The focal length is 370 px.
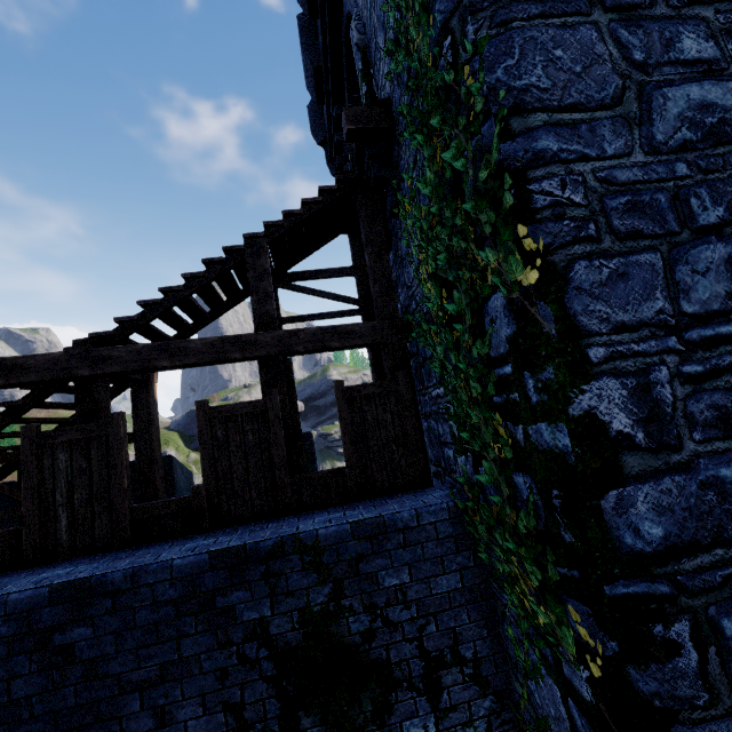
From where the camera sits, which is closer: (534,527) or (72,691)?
(534,527)

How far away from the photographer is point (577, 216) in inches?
101

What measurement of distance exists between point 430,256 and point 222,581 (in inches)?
159

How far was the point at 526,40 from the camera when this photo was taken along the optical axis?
9.07 feet

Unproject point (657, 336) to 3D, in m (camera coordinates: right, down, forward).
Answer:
(1.96, -0.20, 2.46)

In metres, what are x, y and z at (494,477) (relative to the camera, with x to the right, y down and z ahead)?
(1.16, 1.01, 3.30)

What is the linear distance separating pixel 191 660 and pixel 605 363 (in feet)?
15.2

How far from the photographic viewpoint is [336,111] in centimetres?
1035

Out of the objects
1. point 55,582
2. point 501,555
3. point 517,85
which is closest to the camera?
point 517,85

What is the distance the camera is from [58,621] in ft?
11.7

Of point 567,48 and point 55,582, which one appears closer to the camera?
point 567,48

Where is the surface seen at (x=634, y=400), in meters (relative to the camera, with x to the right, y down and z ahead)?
(1.75, 0.23, 2.39)

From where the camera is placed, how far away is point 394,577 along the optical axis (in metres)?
4.05

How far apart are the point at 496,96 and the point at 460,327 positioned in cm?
181

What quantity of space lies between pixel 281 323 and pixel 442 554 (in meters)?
4.94

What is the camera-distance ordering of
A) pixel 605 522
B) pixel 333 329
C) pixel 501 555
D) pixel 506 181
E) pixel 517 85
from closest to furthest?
pixel 605 522, pixel 506 181, pixel 517 85, pixel 501 555, pixel 333 329

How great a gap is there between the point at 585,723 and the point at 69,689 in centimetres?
450

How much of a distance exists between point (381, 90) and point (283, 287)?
3.71m

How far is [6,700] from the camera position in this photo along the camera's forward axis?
341 cm

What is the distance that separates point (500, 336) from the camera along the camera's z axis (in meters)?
2.97

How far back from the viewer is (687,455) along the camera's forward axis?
235 cm

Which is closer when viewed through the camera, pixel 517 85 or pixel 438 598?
pixel 517 85

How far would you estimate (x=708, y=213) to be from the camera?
103 inches
